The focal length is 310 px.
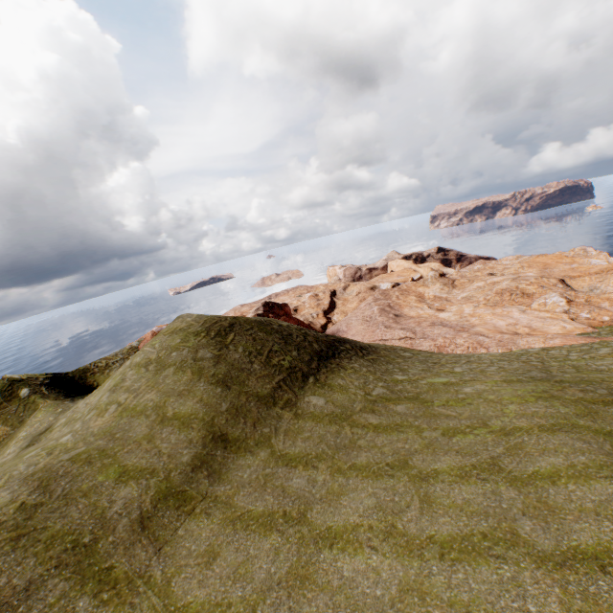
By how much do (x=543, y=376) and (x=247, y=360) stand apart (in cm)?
1738

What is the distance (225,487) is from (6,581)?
21.0ft

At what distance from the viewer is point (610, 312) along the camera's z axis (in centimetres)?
3131

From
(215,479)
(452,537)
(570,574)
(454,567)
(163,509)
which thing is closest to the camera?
(570,574)

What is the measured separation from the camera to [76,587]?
28.8ft

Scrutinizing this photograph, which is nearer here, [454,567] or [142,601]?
[454,567]

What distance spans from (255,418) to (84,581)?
7979 mm

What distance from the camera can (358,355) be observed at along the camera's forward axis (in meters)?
24.0

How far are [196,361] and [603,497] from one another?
1798cm

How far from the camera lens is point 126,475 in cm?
1252

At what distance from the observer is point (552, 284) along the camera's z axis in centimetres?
3959

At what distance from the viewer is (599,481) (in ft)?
27.6

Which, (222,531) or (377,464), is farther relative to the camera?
(377,464)

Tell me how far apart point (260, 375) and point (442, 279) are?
48.0 metres

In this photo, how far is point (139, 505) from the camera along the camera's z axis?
11258mm

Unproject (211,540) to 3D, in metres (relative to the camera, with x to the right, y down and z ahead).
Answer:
(-3.09, 7.59, 9.94)

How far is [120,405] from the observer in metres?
17.2

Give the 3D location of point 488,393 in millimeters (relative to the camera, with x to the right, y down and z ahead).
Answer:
(9549, 4560, 16125)

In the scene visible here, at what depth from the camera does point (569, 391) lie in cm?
1479

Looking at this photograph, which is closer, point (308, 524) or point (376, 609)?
point (376, 609)

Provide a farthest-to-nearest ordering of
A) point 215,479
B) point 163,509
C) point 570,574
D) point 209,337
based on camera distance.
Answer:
point 209,337 > point 215,479 > point 163,509 > point 570,574

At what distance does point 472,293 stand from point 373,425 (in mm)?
39728

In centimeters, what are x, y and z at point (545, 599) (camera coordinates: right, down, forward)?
(454, 556, 582)
